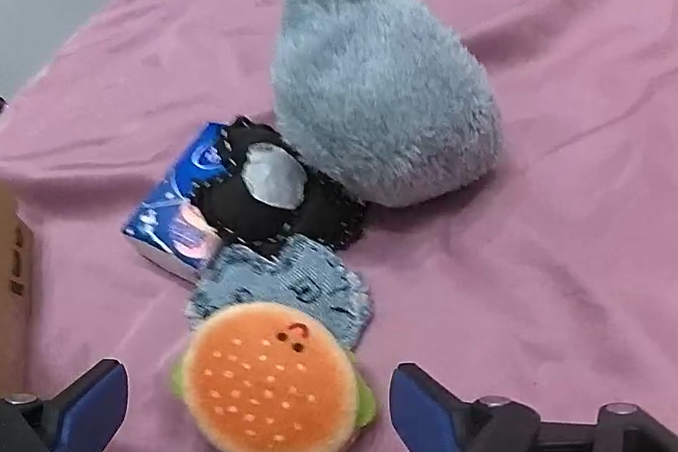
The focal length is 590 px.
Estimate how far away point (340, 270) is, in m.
0.213
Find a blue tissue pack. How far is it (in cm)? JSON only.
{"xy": [169, 231], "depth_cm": 25.3}
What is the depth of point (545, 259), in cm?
18.4
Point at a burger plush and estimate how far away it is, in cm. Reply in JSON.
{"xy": [265, 380], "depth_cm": 14.2}
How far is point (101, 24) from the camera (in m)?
0.448
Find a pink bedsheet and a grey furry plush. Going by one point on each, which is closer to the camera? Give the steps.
Pink bedsheet: at (668, 241), depth ~ 16.4 cm
Grey furry plush: at (383, 99), depth ~ 18.9 cm
Depths: 16.4 < 18.9
Closer to the camera: pink bedsheet
